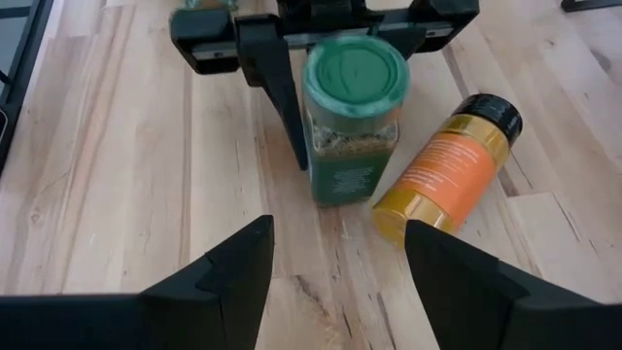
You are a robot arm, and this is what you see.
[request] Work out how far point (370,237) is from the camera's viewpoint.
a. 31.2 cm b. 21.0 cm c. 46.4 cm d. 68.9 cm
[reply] b
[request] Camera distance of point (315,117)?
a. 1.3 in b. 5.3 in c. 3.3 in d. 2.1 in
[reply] b
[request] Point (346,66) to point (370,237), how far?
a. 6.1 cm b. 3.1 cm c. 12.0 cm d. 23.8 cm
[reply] c
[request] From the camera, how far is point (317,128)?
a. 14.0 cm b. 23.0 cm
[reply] a
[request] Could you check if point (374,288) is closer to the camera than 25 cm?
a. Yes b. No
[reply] a
